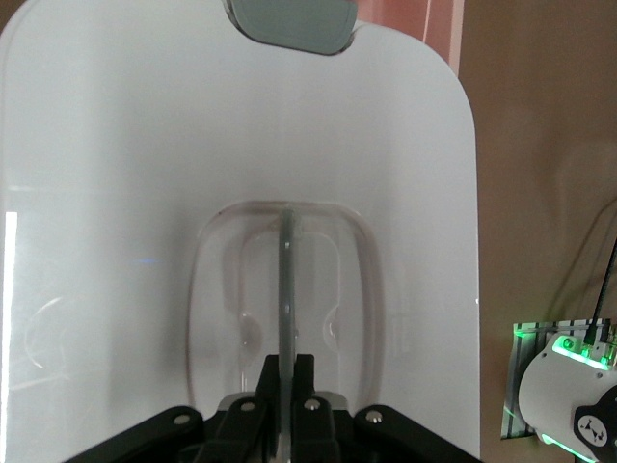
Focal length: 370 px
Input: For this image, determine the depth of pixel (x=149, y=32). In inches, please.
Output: Approx. 6.4 inches.
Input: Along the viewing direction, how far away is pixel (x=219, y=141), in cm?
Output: Approx. 17.6 centimetres.
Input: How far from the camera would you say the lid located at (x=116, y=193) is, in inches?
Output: Approx. 6.4 inches.
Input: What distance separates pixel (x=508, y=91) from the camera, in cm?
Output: Approx. 53.1 centimetres.
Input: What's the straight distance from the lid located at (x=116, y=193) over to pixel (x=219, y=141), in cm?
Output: Approx. 5.1 centimetres.
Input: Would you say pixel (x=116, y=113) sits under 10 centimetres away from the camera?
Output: Nope.
